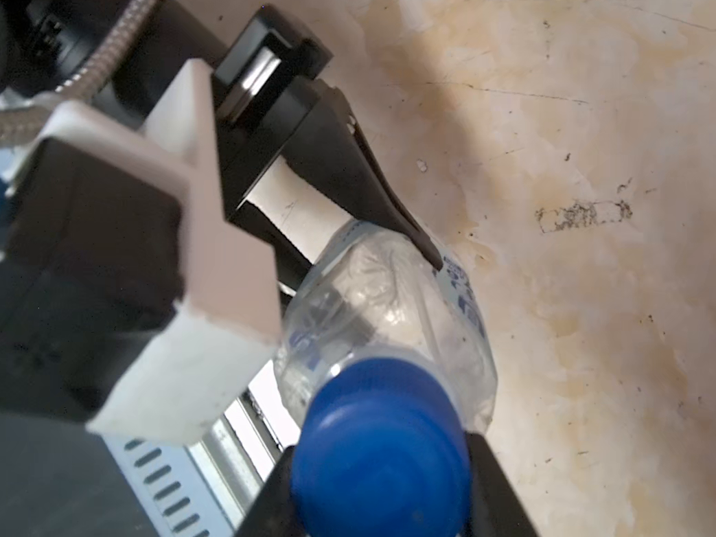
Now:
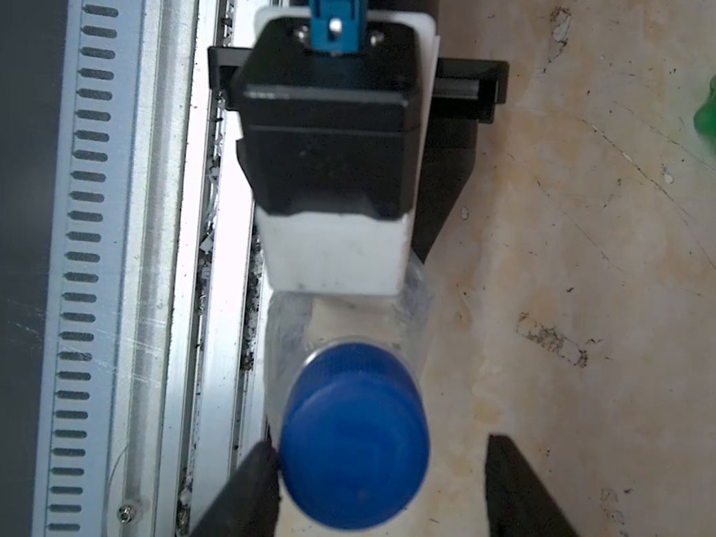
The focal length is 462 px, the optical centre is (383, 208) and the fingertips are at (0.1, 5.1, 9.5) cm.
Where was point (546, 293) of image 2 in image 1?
[547, 177]
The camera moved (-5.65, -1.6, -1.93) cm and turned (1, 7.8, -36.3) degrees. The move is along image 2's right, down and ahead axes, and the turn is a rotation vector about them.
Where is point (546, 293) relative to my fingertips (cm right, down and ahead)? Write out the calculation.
In image 1: (547, 177)
Lens distortion: small
Without the rotation = (547, 177) rotated by (-1, -7.8, 36.3) degrees = (468, 266)
Shift in x = 468 - 546 = -78 px
Pixels from centre = 468 - 383 = 85 px
Depth = (focal length × move right - pixels from centre × move ahead) / shift = (462 × (-5.65) - 85 × (-1.93)) / (-78) = (-2610.3 - (-164.05)) / (-78) = -2446.25 / (-78) = 31.4 cm
Right of the camera ≈ 11.1 cm
Down from the camera ≈ 5.4 cm
Offset = (right, down, depth) - fingertips = (11.1, 5.4, 31.4) - (0.1, 5.1, 9.5) = (11.0, 0.3, 21.9) cm
If I closed now, would that point be between the fingertips? no
